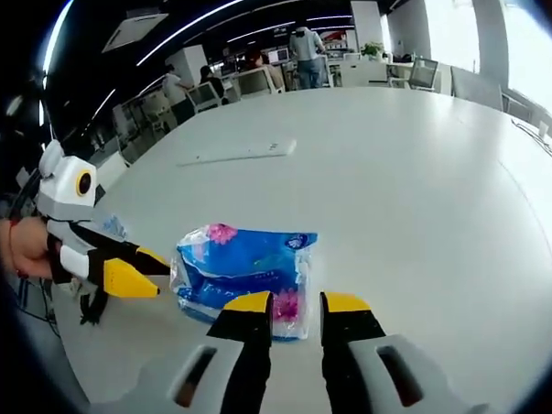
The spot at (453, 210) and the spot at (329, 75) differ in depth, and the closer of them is the spot at (453, 210).
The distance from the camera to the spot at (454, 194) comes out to 174 millimeters.
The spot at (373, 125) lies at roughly 356 millimeters from the camera.
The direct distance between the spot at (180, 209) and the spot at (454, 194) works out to 417 millimeters.
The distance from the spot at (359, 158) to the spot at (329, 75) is 2812 millimeters.
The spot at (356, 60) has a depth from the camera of 2073 millimeters.
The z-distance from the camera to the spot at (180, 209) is 300 millimeters.
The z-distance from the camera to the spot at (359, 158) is 276 millimeters.
